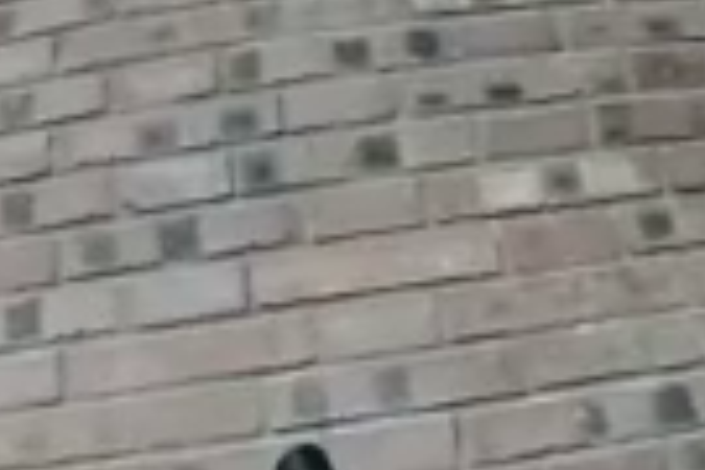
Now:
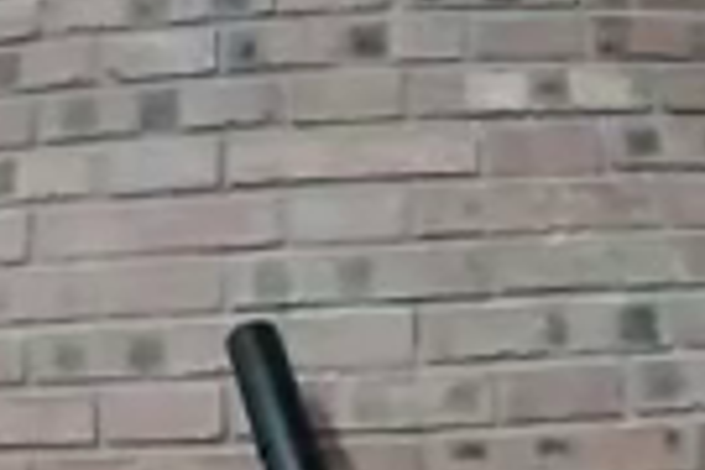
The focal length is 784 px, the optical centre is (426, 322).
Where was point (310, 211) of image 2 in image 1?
[341, 326]
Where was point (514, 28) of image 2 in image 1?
[520, 125]
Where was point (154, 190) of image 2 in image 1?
[182, 319]
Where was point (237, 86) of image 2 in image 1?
[255, 208]
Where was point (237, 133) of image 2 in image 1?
[259, 255]
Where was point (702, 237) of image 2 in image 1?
out of view
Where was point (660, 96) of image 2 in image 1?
[668, 177]
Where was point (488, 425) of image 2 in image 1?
out of view
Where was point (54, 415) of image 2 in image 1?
out of view
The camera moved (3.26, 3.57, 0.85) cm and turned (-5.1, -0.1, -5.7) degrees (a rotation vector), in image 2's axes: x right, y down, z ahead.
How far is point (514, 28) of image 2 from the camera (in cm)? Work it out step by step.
In image 1: (520, 125)
Lens distortion: too large to triangulate
Estimated depth ≈ 76.5 cm
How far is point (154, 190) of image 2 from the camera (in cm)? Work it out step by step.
In image 1: (182, 319)
Lens distortion: too large to triangulate
Estimated depth ≈ 72.5 cm
